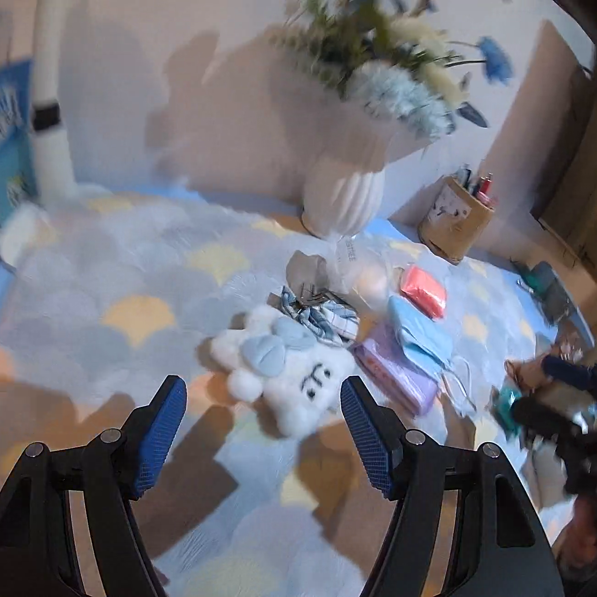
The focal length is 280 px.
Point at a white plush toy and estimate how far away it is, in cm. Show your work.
Location: (275, 359)
Opposite edges: (232, 329), (332, 405)
Apparent span = √((332 − 232)² + (405 − 329)²) = 126 px
Physical span ≈ 8.2 cm
Depth = focal length × physical span ÷ apparent span = 280 × 8.2 ÷ 126 = 18.2 cm
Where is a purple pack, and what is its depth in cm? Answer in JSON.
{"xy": [397, 378], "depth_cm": 19.8}
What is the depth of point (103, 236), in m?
0.23
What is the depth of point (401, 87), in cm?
16.4
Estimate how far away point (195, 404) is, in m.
0.18
